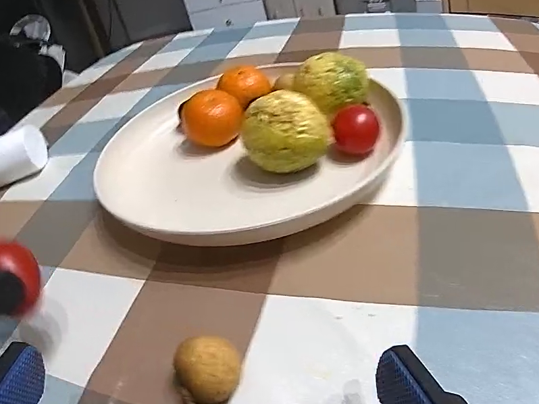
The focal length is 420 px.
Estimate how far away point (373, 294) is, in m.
0.170
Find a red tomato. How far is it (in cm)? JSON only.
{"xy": [356, 127], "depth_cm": 22.4}
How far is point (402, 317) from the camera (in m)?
0.156
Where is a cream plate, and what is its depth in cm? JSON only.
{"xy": [169, 188], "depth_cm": 26.7}
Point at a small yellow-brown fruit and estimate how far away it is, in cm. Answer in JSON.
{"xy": [207, 361], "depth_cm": 14.4}
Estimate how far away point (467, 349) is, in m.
0.136
